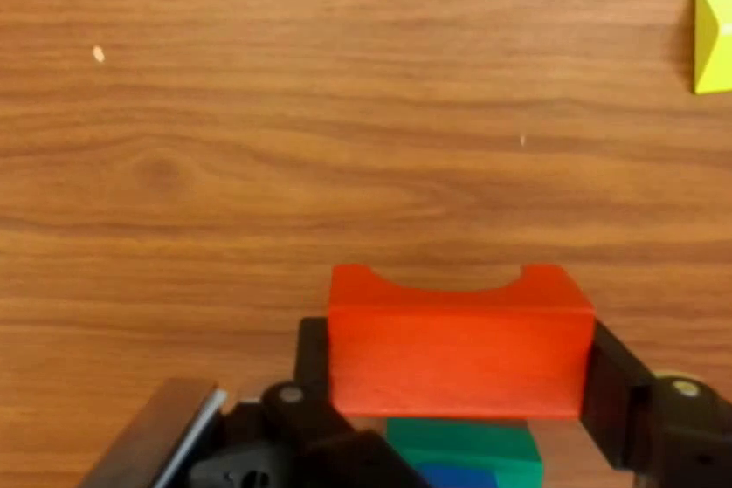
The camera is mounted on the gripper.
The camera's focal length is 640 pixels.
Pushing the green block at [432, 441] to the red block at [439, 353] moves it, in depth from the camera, closer
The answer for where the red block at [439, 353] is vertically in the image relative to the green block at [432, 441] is up.
